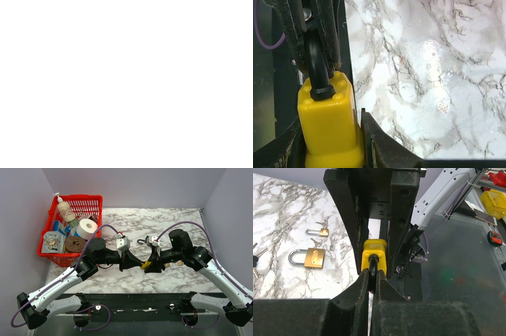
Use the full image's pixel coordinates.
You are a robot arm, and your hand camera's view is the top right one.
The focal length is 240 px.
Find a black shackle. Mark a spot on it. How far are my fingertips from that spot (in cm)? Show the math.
Where the fingertips would meet: at (336, 117), depth ~ 14.9 cm
Black shackle: at (313, 61), depth ~ 9.9 cm
Ahead = object depth - fingertip depth = 9.9 - 14.9 = -5.0 cm
Right of the fingertips ~ -0.8 cm
Down from the fingertips ~ -3.0 cm
Straight-line distance = sqrt(ahead**2 + right**2 + down**2) = sqrt((-5.0)**2 + (-0.8)**2 + (-3.0)**2) = 5.9 cm
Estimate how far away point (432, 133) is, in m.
0.381
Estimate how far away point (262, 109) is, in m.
0.470
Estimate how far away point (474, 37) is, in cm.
39.5
